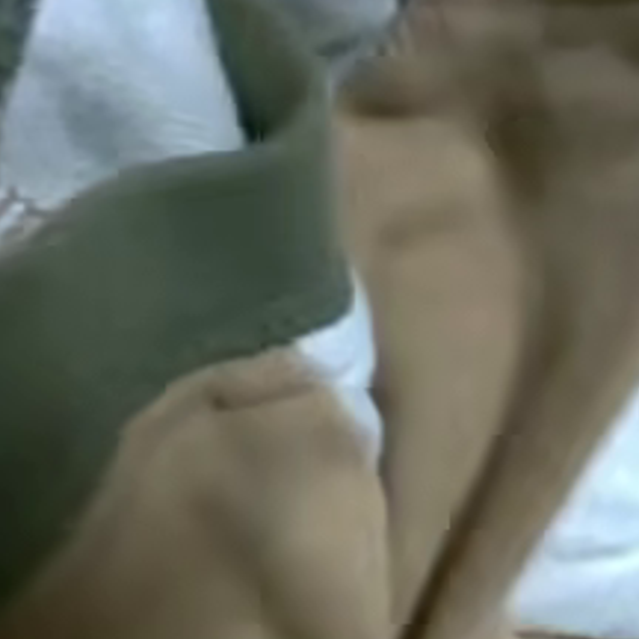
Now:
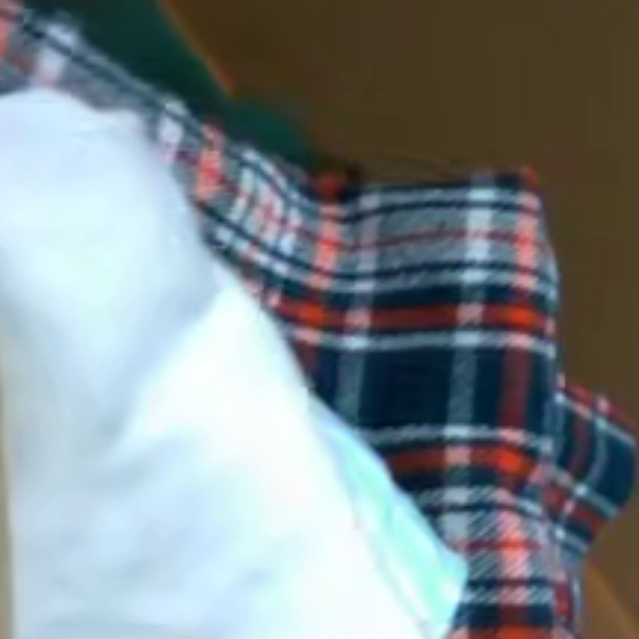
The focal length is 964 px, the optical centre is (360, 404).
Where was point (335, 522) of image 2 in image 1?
out of view
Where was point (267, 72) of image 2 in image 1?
out of view
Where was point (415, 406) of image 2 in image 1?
out of view
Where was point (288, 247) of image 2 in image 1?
out of view
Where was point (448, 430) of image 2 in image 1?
out of view
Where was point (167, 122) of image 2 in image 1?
out of view
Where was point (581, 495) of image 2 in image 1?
out of view
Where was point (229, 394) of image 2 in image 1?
out of view
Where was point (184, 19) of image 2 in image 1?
out of view
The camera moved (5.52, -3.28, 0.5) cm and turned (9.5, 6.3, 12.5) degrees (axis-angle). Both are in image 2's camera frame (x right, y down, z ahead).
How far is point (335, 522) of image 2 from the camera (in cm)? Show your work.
Same point in image 1: out of view, so can't triangulate
Depth: about 12.1 cm
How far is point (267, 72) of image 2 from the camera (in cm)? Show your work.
Same point in image 1: out of view, so can't triangulate
Depth: about 34.8 cm
